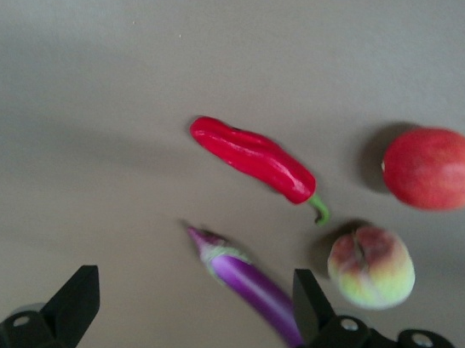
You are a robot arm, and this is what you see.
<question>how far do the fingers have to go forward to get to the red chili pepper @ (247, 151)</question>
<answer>15.0 centimetres.</answer>
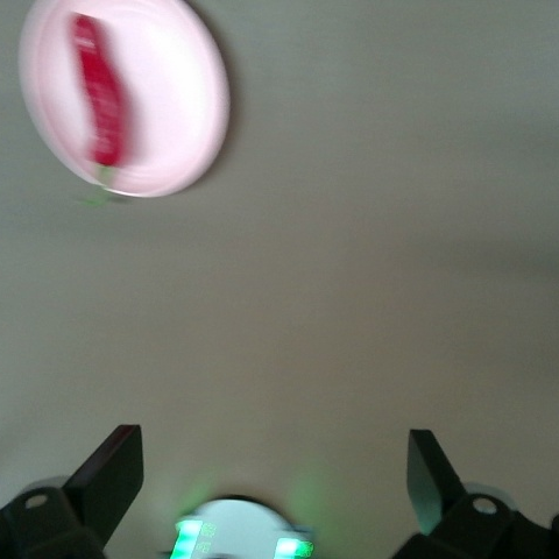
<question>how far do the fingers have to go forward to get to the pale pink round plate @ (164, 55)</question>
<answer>28.0 centimetres.</answer>
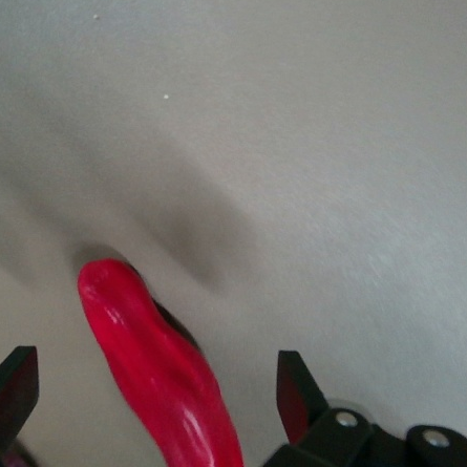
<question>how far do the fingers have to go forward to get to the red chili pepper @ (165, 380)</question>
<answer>1.3 centimetres.</answer>
